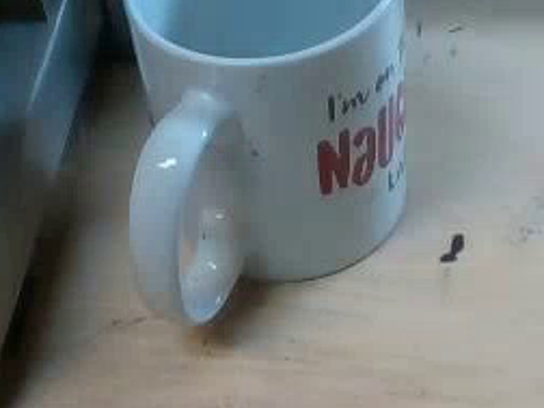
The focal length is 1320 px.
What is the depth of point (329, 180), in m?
0.398
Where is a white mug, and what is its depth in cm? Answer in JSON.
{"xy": [264, 5], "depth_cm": 42.8}
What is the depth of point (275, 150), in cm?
38.2
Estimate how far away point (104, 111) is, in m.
0.494
